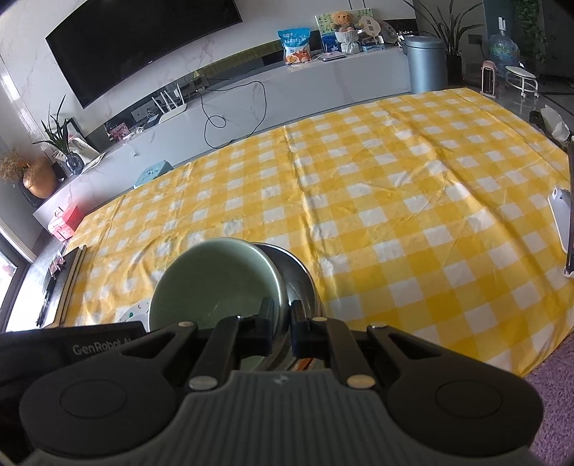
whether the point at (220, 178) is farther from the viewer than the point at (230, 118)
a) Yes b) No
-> b) No
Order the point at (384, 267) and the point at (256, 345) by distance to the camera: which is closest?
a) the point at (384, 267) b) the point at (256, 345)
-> b) the point at (256, 345)
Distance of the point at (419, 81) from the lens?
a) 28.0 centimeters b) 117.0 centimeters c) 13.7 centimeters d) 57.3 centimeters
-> b) 117.0 centimeters
